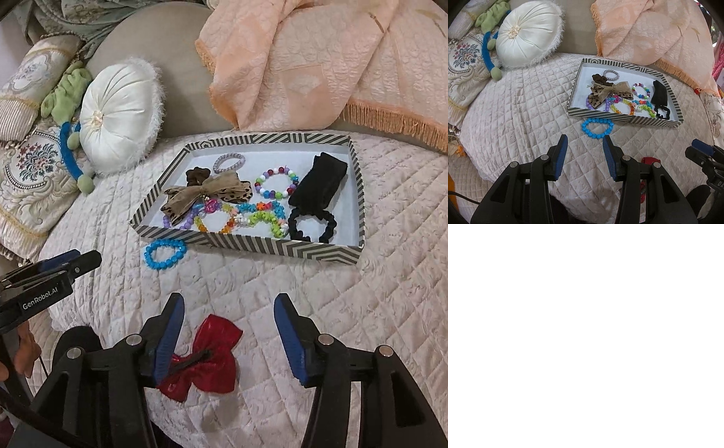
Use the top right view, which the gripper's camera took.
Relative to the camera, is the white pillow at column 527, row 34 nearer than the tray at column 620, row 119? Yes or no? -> no
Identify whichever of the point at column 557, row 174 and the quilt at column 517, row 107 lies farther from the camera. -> the quilt at column 517, row 107
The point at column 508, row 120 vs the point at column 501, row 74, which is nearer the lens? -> the point at column 508, row 120
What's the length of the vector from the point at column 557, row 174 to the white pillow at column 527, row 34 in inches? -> 19.0 inches
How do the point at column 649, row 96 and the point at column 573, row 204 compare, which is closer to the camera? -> the point at column 573, row 204
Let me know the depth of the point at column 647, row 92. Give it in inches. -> 11.8 inches
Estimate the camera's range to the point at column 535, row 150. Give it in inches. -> 7.9 inches
